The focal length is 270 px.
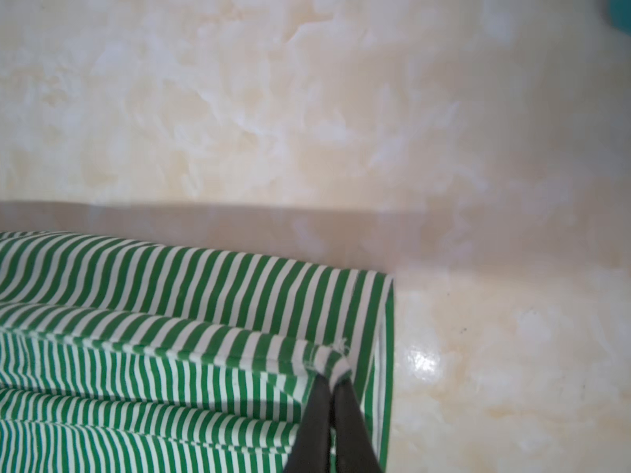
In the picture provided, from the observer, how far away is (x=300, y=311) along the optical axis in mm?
139

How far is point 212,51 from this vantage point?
15.3 centimetres

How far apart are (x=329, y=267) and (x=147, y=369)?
13.8 cm

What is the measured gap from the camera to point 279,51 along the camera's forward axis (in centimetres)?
14.5

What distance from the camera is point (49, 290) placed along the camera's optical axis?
168mm

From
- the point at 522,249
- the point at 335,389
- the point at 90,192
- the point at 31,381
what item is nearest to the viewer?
the point at 335,389

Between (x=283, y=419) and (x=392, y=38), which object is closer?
(x=392, y=38)

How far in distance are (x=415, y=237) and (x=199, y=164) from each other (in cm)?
13.3

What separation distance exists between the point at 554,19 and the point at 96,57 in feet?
0.820

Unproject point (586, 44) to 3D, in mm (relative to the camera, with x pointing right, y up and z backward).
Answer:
(122, 81, -112)

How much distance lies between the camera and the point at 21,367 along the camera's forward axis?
20.5cm

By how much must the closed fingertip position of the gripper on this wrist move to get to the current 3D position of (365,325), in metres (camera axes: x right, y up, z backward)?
(0.020, 0.009, -0.034)

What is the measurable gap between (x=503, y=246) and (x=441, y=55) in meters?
0.095

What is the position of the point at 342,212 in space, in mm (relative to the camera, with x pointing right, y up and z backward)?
(15, 12, -149)

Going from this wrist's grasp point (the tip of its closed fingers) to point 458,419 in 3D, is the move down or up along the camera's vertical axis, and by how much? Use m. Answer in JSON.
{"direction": "down", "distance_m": 0.050}

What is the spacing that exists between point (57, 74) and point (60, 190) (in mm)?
69

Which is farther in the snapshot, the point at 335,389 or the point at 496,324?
the point at 496,324

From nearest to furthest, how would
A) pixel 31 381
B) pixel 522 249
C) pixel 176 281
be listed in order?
pixel 522 249 → pixel 176 281 → pixel 31 381

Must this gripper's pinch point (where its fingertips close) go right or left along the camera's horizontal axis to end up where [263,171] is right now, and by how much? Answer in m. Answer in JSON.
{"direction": "left", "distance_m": 0.034}

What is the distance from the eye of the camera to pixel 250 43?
0.485ft

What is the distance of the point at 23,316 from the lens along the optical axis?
14.0 cm

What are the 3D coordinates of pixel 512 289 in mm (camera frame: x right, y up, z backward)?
(104, -26, -133)

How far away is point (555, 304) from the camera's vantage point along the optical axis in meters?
0.129

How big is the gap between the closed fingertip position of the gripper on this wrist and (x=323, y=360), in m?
0.009

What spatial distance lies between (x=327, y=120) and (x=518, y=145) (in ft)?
0.315

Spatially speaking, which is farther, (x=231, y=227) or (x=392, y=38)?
(x=231, y=227)

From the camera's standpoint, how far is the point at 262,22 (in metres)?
0.145
